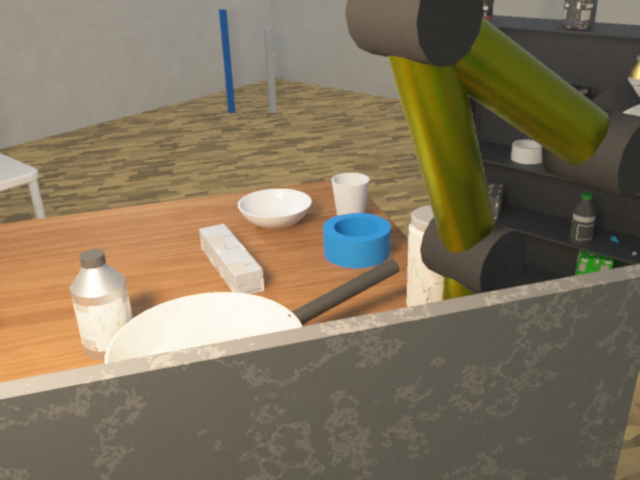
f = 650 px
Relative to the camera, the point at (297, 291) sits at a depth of 990mm.
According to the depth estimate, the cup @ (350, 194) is 1163mm from the camera.
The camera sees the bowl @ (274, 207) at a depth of 1256mm.
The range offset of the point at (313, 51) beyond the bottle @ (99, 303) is 4032mm.
